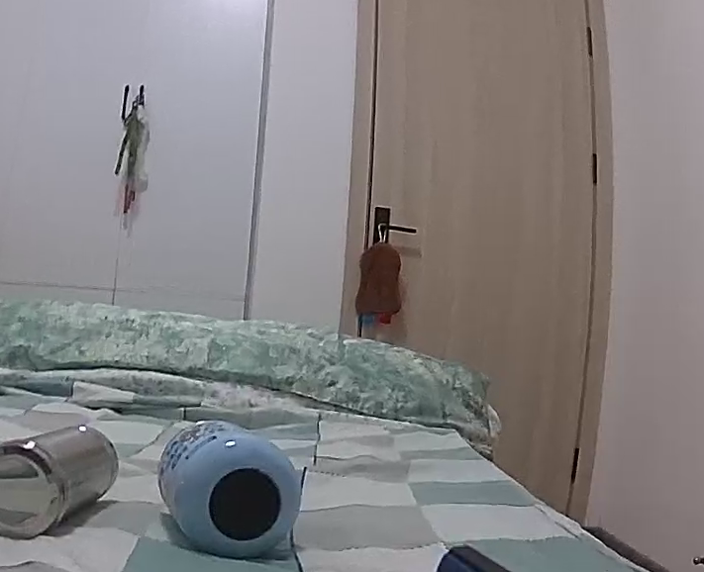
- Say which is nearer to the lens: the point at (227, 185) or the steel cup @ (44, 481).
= steel cup @ (44, 481)
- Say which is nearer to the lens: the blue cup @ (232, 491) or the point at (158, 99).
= blue cup @ (232, 491)
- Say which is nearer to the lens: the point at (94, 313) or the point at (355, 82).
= point at (94, 313)
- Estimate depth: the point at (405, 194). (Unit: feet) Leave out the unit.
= 7.8
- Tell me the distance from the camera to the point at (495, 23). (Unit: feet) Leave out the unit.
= 8.1
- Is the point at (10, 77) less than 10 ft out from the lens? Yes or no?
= Yes
